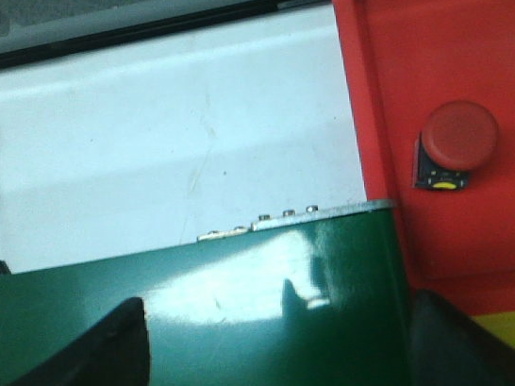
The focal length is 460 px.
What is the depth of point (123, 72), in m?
0.364
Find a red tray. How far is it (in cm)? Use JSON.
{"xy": [494, 244], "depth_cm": 30.1}
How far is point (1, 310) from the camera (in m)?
0.271
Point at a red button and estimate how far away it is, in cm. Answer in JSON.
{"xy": [461, 128], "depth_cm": 24.5}
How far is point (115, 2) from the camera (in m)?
0.307
